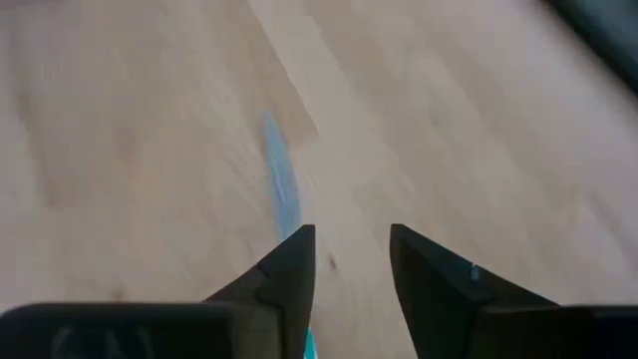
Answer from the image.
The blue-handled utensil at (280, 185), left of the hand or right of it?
left

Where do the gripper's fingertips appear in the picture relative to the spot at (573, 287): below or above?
above

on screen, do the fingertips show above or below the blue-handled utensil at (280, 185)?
below

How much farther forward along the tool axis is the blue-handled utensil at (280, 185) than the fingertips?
118 millimeters

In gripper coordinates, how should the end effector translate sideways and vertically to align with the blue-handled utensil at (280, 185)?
39 millimeters left and 28 millimeters down

